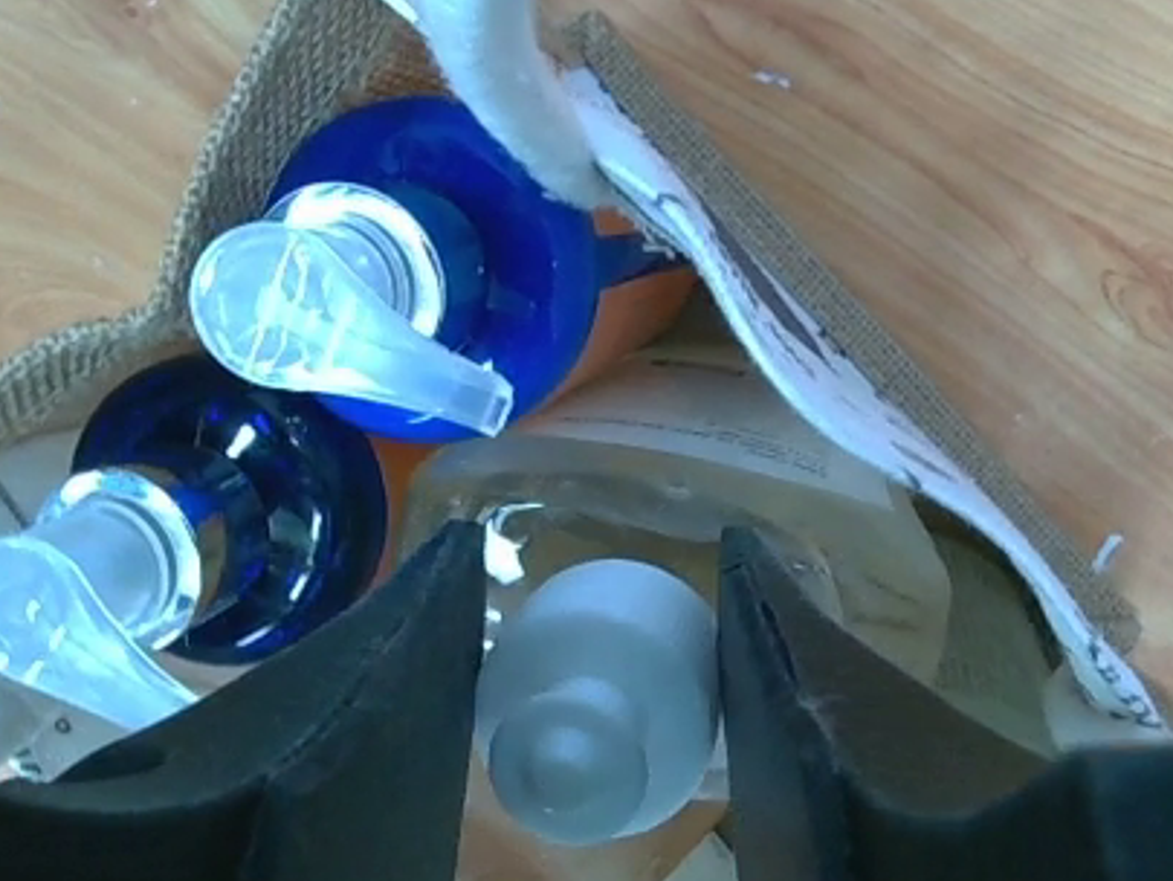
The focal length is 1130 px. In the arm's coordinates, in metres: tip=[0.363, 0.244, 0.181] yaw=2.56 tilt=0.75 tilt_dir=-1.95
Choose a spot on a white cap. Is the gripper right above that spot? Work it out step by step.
White cap: at (595, 691)
Going straight down, the gripper lands at: (600, 554)
Offset right in the image: about 0.005 m
Offset up in the image: about -0.008 m
Image right, in the arm's axes = (cos(yaw), sin(yaw)) = (cos(2.56), sin(2.56)) = (-0.836, 0.549)
Image up, in the arm's axes = (-sin(yaw), cos(yaw)) = (-0.549, -0.836)
Move = offset right * image right + offset up * image up = 0.005 * (-0.836, 0.549) + (-0.008) * (-0.549, -0.836) = (0.000, 0.009) m
Goal = tip + move = (0.363, 0.244) + (0.000, 0.009) = (0.363, 0.253) m
Length of the move = sqrt(0.000^2 + 0.009^2) = 0.009 m
Lined up (within 0.02 m)? 0.009 < 0.02, so yes
